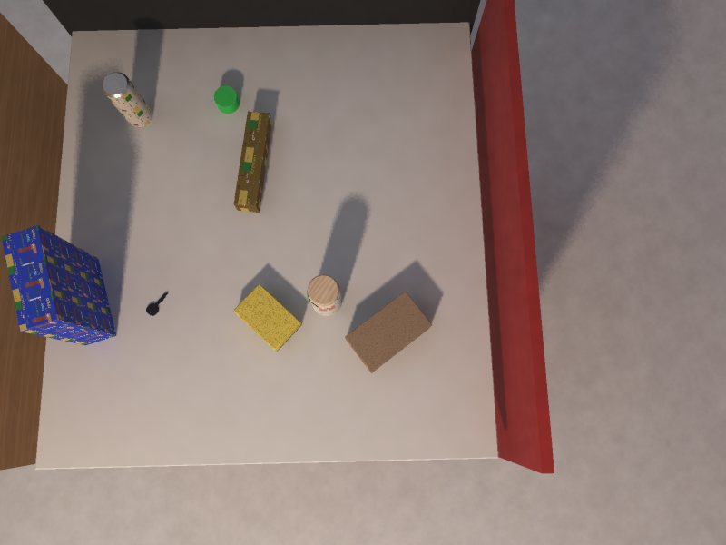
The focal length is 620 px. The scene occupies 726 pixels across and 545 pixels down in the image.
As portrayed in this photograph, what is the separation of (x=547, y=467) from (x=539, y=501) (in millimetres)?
1116

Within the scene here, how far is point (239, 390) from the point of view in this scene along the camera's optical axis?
45.96 inches

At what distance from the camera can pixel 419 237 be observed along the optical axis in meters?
1.230

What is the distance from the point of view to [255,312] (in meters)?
1.164

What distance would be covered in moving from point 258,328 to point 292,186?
30.0 cm

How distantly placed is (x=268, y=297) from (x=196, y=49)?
57.3 cm

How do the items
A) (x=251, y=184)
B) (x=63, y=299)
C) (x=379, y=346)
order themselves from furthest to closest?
(x=251, y=184)
(x=379, y=346)
(x=63, y=299)

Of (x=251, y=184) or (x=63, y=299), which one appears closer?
(x=63, y=299)

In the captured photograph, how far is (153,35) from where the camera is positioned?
1326 mm

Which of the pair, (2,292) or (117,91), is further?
(2,292)

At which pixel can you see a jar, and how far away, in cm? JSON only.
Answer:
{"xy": [325, 295], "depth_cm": 108.1}

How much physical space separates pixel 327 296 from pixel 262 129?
388 millimetres

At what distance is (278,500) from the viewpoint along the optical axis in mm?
1967

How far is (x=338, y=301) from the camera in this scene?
111.7cm

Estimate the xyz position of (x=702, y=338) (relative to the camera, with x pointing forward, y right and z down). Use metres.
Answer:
(2.073, 1.144, 0.221)

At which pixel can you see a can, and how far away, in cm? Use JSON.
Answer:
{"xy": [127, 99], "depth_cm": 117.3}

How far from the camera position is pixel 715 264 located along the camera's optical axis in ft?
6.977

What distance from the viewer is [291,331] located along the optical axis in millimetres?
1157

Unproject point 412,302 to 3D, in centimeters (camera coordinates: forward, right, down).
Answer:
(115.1, 9.2, 5.7)
